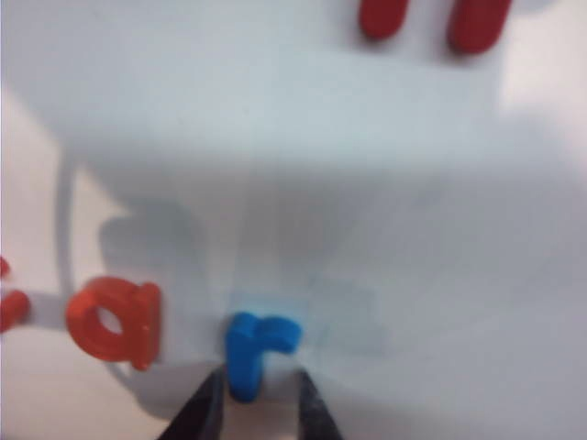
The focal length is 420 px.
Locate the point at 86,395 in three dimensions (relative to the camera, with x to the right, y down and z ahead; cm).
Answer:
(-5.8, 4.9, 11.5)

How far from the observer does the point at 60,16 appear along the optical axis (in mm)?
71

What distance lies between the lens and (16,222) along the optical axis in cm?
9.2

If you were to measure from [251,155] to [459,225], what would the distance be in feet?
0.132

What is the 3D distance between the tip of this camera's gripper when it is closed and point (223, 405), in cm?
1.2

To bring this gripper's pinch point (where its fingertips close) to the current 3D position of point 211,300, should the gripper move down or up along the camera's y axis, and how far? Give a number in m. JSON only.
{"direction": "up", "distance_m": 0.019}

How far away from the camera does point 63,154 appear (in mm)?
82

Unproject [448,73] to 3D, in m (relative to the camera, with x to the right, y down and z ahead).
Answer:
(0.023, -0.023, 0.065)

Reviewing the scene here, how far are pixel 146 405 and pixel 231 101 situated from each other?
87 millimetres

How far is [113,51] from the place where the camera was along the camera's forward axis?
0.072 m

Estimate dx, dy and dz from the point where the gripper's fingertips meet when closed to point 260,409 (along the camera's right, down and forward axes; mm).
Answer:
(-1, 12, 11)

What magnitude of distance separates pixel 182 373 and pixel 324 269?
0.049 meters

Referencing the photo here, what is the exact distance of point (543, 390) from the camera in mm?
90

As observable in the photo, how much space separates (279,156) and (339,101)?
1.5 cm

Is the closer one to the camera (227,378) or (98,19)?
(98,19)

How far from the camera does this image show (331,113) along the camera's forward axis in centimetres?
7.1

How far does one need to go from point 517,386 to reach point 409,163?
57mm

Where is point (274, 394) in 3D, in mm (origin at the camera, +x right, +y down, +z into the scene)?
(-6, 44, 104)

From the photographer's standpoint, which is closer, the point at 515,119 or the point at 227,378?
the point at 515,119

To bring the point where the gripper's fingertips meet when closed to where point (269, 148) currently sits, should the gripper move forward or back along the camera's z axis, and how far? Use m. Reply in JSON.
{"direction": "back", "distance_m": 0.020}

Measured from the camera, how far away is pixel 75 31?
7.1cm

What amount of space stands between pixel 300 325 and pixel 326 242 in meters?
0.022

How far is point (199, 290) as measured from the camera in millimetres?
93

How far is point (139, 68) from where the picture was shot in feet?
0.238

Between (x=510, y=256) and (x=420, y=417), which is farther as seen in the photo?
(x=420, y=417)
